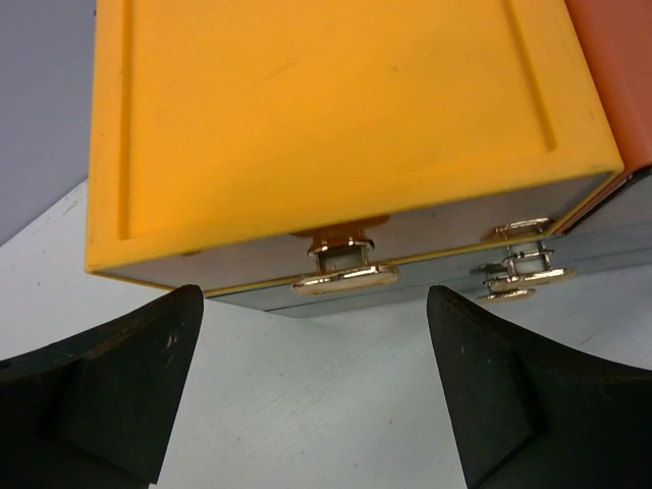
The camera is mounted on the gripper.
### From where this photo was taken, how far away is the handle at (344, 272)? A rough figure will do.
138 mm

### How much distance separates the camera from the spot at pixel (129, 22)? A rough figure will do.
155 mm

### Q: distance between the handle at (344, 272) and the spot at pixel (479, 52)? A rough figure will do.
80 mm

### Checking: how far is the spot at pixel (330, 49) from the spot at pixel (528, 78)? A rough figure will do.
62 mm

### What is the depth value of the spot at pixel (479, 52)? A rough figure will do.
118 mm

